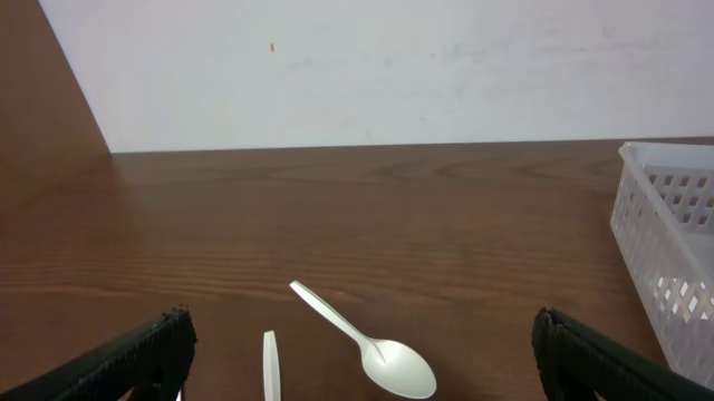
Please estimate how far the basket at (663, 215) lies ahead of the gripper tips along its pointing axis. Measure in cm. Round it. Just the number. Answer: 15
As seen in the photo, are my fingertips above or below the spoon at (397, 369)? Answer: above
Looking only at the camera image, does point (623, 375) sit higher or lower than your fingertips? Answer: lower
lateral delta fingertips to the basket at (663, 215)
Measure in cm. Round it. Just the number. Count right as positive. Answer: 22
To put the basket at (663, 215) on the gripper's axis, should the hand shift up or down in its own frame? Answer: down
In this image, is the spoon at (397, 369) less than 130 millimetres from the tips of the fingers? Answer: no
